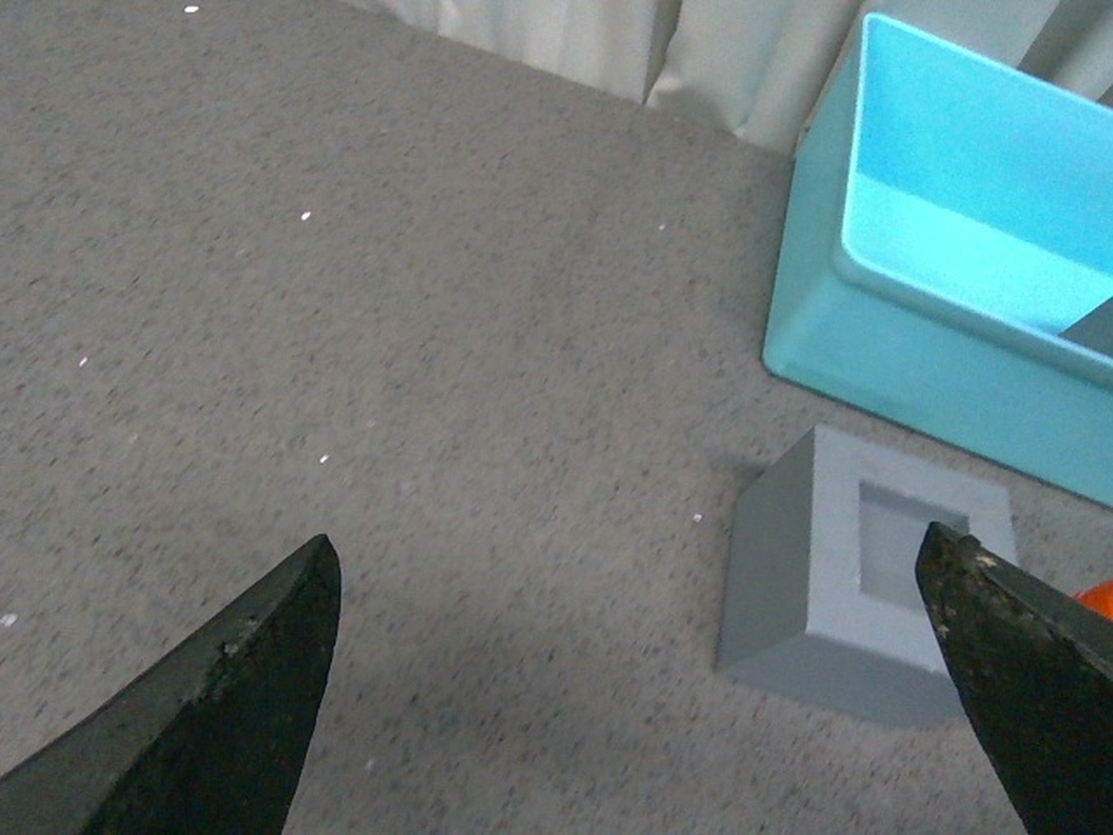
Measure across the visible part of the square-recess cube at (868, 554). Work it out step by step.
Physical size ≈ 11.4 cm
Opposite edges: (817, 702), (903, 454)
Size in pixels = √((903 - 817)² + (702 - 454)²) = 262 px
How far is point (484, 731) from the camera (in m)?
0.280
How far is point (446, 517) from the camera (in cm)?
32.1
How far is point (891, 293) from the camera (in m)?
0.322
